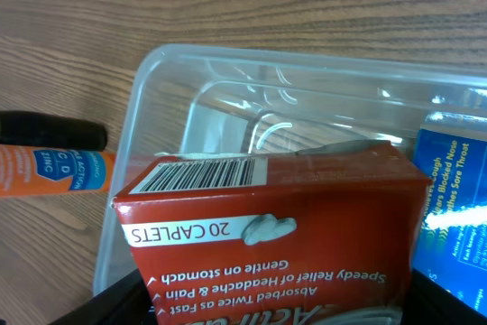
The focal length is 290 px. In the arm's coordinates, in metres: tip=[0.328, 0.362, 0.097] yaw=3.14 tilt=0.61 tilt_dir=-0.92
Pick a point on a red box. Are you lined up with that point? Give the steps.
Red box: pixel (279, 248)
Going straight down, the gripper lands at: (272, 268)
Offset right in the picture ≈ 0.015 m
Offset up in the picture ≈ 0.015 m
Picture right, in the arm's axes = (cos(yaw), sin(yaw)) = (cos(3.14), sin(3.14)) = (-1.000, 0.002)
Picture up, in the arm's axes = (-sin(yaw), cos(yaw)) = (-0.002, -1.000)
Move = offset right * picture right + offset up * picture up = 0.015 * (-1.000, 0.002) + 0.015 * (-0.002, -1.000) = (-0.015, -0.015) m
Target = tip + move = (0.328, 0.362) + (-0.015, -0.015) = (0.313, 0.347) m
Length of the move = sqrt((-0.015)^2 + (-0.015)^2) = 0.021 m
Lined up (within 0.02 m)? 0.021 >= 0.02, so no
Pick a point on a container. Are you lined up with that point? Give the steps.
Container: pixel (223, 99)
Going straight down, the gripper lands at: (272, 268)
Offset right in the picture ≈ -0.094 m
Offset up in the picture ≈ 0.092 m
Picture right, in the arm's axes = (cos(yaw), sin(yaw)) = (cos(3.14), sin(3.14)) = (-1.000, 0.002)
Picture up, in the arm's axes = (-sin(yaw), cos(yaw)) = (-0.002, -1.000)
Move = offset right * picture right + offset up * picture up = -0.094 * (-1.000, 0.002) + 0.092 * (-0.002, -1.000) = (0.094, -0.092) m
Target = tip + move = (0.328, 0.362) + (0.094, -0.092) = (0.422, 0.270) m
Length of the move = sqrt(0.094^2 + (-0.092)^2) = 0.132 m
Lined up (within 0.02 m)? 0.132 >= 0.02, so no
